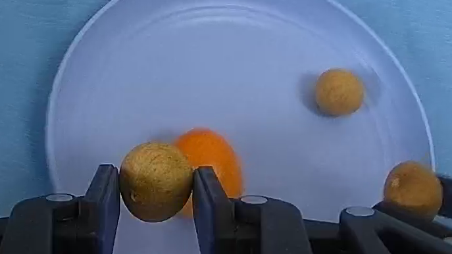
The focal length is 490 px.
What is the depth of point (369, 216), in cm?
9.3
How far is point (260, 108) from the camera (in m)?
0.247
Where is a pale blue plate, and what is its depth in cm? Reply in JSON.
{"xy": [225, 14], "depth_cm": 26.9}
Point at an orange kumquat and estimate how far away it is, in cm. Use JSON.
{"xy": [212, 152], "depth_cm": 20.1}
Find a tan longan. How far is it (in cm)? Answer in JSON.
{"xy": [337, 91], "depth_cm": 24.3}
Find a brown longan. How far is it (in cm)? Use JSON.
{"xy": [156, 190], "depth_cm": 13.7}
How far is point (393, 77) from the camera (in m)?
0.252
